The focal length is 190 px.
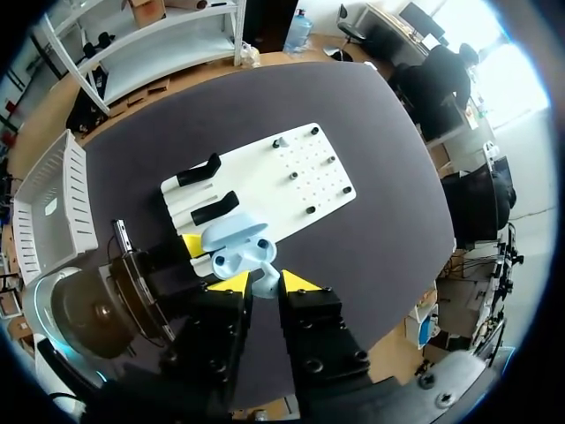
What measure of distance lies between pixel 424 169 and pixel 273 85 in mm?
452

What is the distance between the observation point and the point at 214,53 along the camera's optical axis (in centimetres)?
99.6

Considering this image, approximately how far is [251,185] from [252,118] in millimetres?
127

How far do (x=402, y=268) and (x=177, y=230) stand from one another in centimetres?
44.5

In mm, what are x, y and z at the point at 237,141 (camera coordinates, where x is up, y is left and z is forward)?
(108, 58, 297)

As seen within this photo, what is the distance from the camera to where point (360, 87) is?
0.386 metres

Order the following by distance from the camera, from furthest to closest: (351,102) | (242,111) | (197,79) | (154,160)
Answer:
1. (197,79)
2. (351,102)
3. (242,111)
4. (154,160)

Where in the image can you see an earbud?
[263, 279]

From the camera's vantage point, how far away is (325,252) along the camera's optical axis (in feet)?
0.967

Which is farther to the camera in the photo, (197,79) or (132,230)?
(197,79)

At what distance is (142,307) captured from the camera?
112mm

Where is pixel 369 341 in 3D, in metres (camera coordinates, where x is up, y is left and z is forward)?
(-0.296, -0.214, 0.285)

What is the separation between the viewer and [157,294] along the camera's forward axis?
0.451ft

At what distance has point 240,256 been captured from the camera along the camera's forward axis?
130mm

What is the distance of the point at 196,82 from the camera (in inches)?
43.27

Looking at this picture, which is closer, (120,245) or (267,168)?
(120,245)

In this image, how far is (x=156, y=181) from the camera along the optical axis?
263mm

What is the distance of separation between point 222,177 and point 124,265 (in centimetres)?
19.3

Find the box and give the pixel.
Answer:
(53,203)
